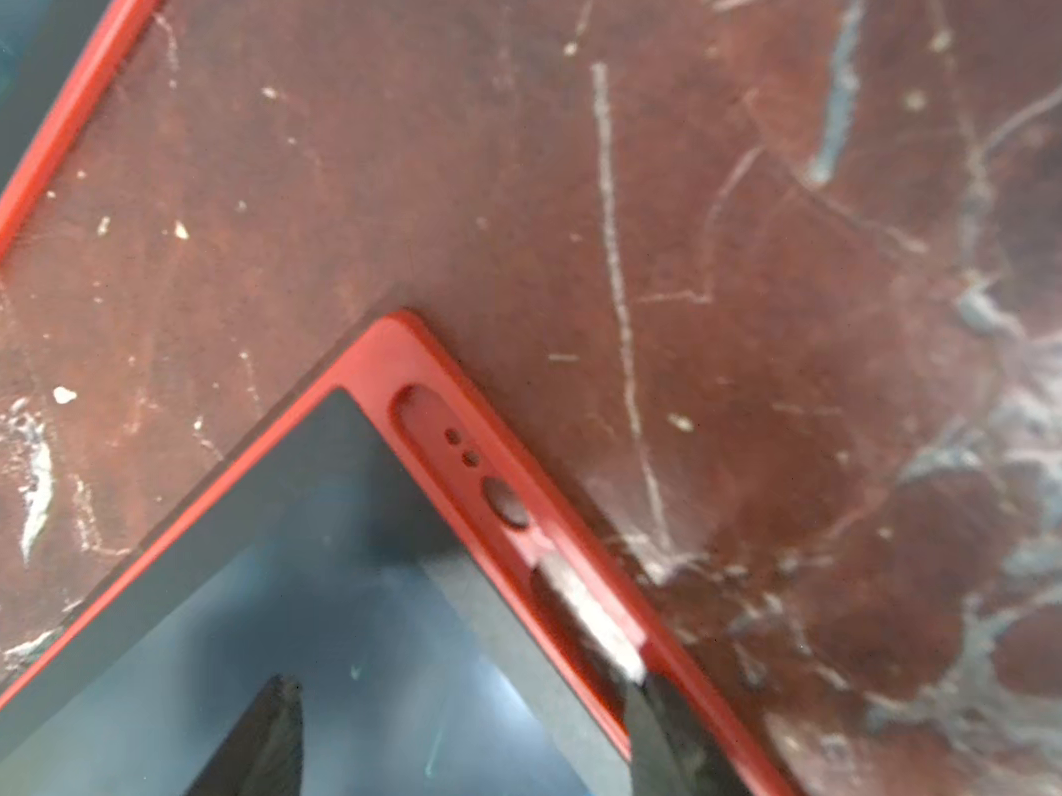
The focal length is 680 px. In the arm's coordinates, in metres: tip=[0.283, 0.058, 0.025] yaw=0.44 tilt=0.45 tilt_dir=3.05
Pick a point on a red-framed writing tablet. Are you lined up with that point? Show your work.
Red-framed writing tablet: at (351, 672)
Going straight down, the gripper lands at: (496, 654)
Offset right in the image ~ -0.027 m
Offset up in the image ~ -0.011 m
Image right, in the arm's axes = (cos(yaw), sin(yaw)) = (cos(0.44), sin(0.44)) = (0.905, 0.426)
Image up, in the arm's axes = (-sin(yaw), cos(yaw)) = (-0.426, 0.905)
Move = offset right * image right + offset up * image up = -0.027 * (0.905, 0.426) + (-0.011) * (-0.426, 0.905) = (-0.020, -0.021) m
Target = tip + move = (0.283, 0.058) + (-0.020, -0.021) = (0.263, 0.037) m
Length of the move = sqrt((-0.020)**2 + (-0.021)**2) = 0.029 m
Lined up (within 0.02 m)? 0.029 >= 0.02, so no
